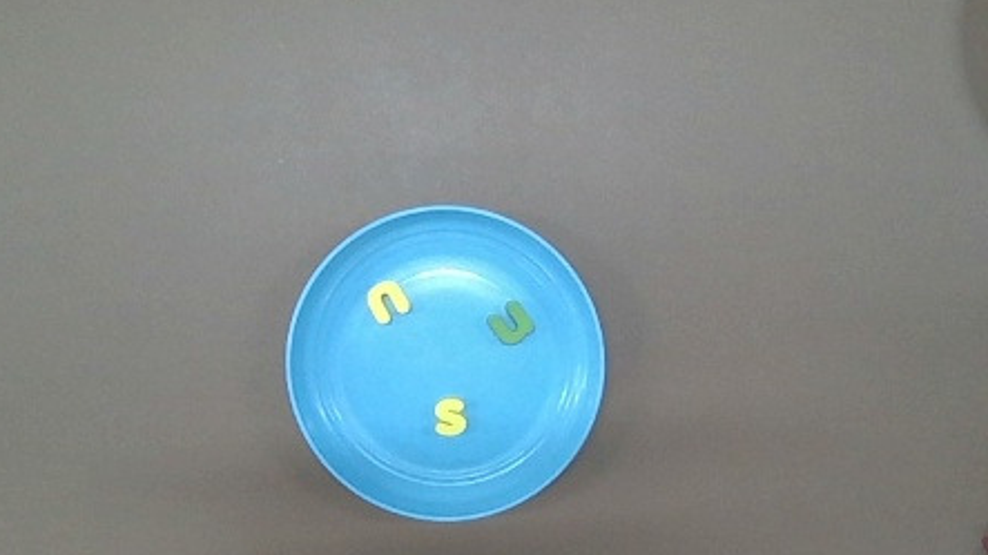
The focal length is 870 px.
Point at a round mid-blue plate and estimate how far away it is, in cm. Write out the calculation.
Location: (442, 339)
Endpoints: (286, 363), (603, 363)
Span in the image = 603 - 286 = 317 px
True span ≈ 19.6 cm
Distance = focal length · true span / span in the image = 870 · 19.6 / 317 = 53.8 cm
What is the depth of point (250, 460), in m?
0.566
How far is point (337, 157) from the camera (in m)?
0.538
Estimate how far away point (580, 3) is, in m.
0.527
